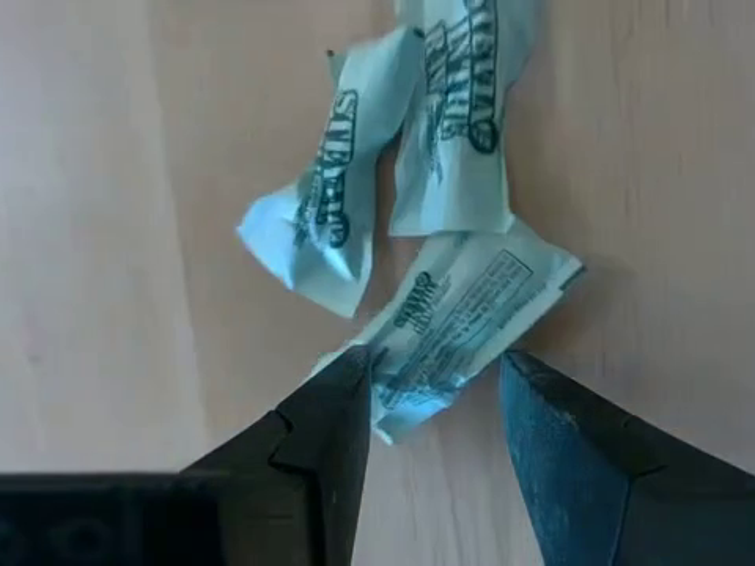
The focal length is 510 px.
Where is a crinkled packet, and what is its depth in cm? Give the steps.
Pixel: (307, 227)
Opposite edges: (287, 286), (414, 32)
Size in the image = √((414 − 287)² + (286 − 32)²) = 284 px
Actual size ≈ 6.0 cm
Depth = focal length × actual size / size in the image = 510 × 6.0 / 284 = 10.8 cm
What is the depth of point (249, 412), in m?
0.122
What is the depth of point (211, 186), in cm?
11.8
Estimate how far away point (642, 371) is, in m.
0.109
